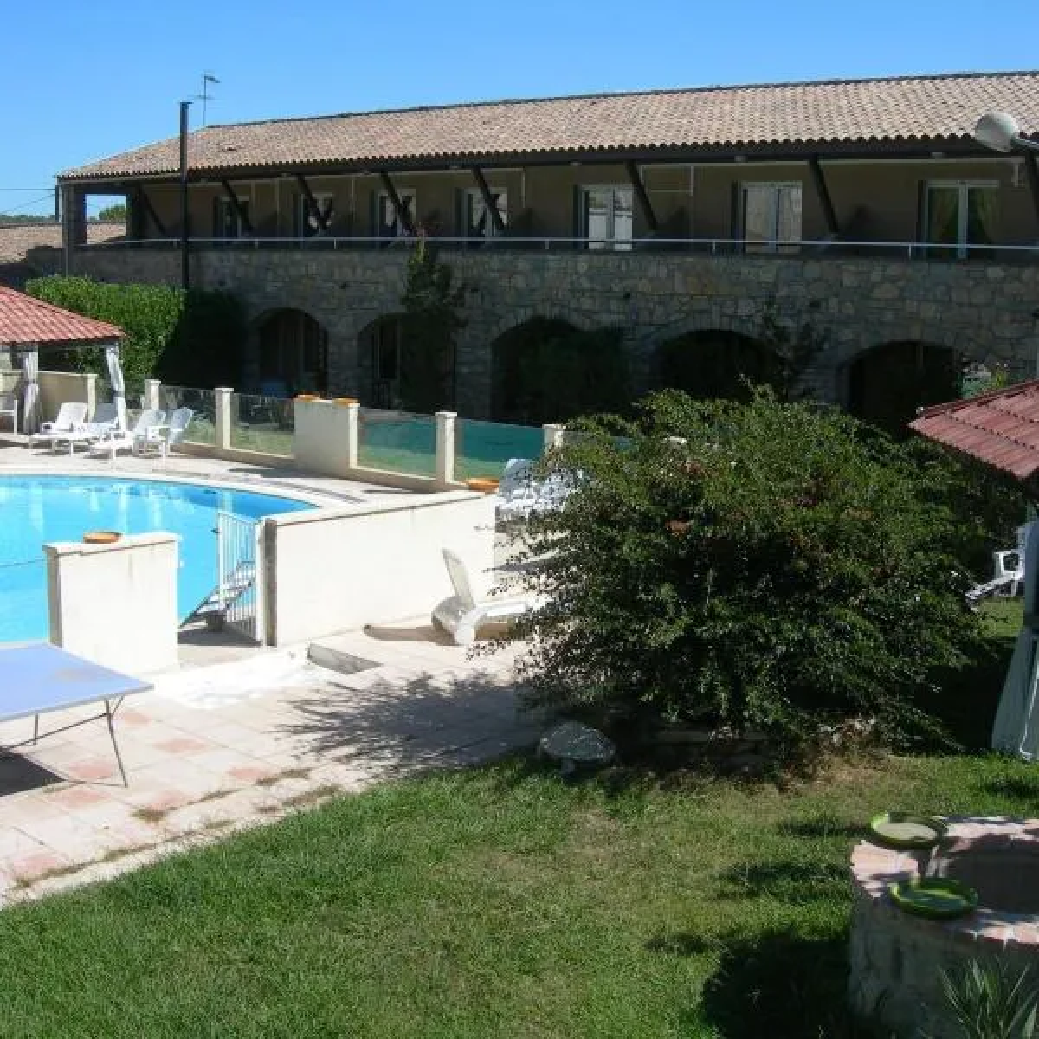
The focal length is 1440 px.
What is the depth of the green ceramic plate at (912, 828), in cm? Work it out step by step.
Edges: (868, 825), (945, 834)
Physical size ≈ 30.4 cm
Apparent size = √((945 - 868)² + (834 - 825)²) = 78 px
Distance from the camera = focal length × physical size / apparent size = 1440 × 30.4 / 78 = 561.2 cm
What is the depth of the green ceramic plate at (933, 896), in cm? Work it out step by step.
Edges: (889, 895), (977, 901)
Physical size ≈ 29.8 cm
Apparent size = √((977 - 889)² + (901 - 895)²) = 88 px
Distance from the camera = focal length × physical size / apparent size = 1440 × 29.8 / 88 = 487.6 cm
